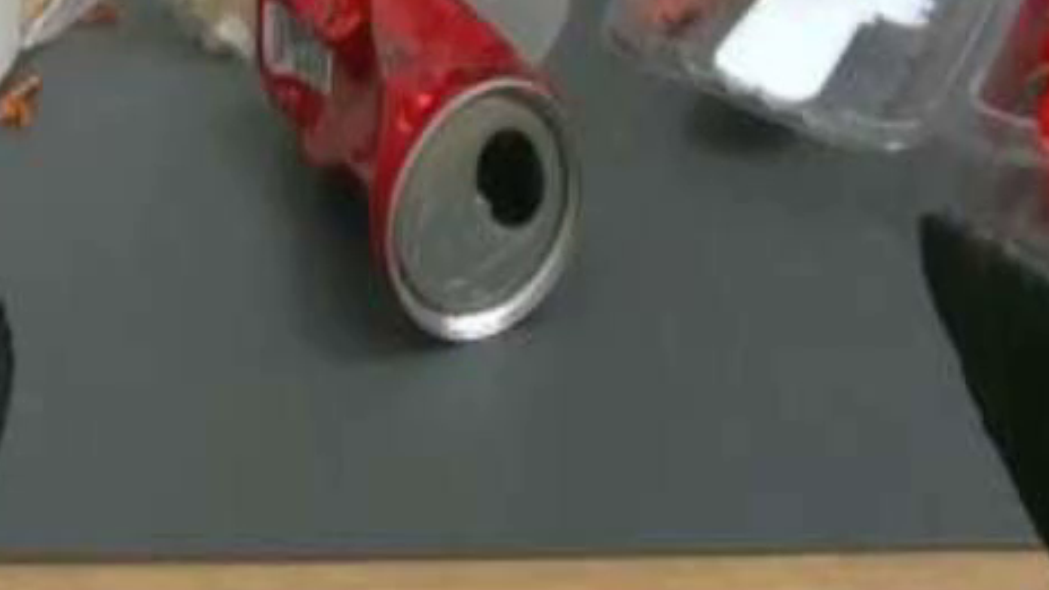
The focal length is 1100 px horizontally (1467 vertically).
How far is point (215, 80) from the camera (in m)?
0.42
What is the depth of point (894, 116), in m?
0.33
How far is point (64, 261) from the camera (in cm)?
32.4
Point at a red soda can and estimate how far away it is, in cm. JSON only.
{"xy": [403, 91], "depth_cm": 26.2}
